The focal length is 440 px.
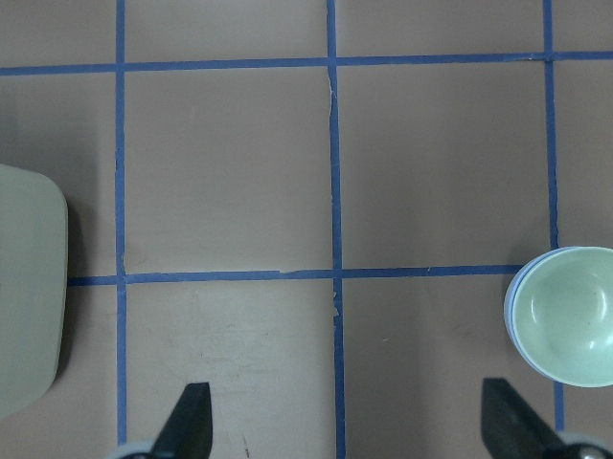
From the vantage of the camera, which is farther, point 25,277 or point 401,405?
point 401,405

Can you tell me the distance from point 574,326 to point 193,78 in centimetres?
50.8

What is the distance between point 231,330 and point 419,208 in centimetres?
25.1

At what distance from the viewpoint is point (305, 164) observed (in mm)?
504

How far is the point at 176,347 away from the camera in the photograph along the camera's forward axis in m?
0.498

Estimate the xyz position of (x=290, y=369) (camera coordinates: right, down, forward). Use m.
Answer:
(-0.020, 0.154, 0.495)

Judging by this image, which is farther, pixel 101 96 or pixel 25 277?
pixel 101 96

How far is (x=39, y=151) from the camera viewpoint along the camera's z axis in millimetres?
508

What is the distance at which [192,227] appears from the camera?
0.503 m

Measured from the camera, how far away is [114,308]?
50.0 centimetres

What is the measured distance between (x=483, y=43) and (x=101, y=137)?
17.68 inches

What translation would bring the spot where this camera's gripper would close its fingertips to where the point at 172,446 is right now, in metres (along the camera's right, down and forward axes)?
(-0.046, -0.004, -0.050)

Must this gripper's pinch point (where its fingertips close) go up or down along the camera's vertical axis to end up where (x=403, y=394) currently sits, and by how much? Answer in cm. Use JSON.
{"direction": "down", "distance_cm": 12.4}

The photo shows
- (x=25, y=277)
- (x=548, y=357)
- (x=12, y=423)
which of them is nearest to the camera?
(x=25, y=277)

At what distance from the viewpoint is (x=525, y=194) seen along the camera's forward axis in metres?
0.500

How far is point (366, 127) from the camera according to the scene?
50.4cm

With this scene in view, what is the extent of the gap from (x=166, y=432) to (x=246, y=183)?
40.5 centimetres

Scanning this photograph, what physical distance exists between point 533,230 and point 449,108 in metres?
0.167

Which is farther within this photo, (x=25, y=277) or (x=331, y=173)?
(x=331, y=173)

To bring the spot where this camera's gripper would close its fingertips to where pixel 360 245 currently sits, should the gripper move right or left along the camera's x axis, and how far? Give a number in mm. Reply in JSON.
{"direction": "right", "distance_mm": 46}

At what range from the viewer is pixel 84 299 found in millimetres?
501

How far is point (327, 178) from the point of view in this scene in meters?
0.503

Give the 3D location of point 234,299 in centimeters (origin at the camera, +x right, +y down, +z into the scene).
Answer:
(-8.4, 7.7, 49.9)

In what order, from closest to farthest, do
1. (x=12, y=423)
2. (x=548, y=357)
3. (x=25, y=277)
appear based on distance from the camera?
1. (x=25, y=277)
2. (x=548, y=357)
3. (x=12, y=423)

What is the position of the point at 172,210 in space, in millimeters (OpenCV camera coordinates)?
(-154, -23, 504)

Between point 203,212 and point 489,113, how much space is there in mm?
343

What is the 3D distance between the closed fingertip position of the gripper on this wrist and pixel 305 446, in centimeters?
37.9
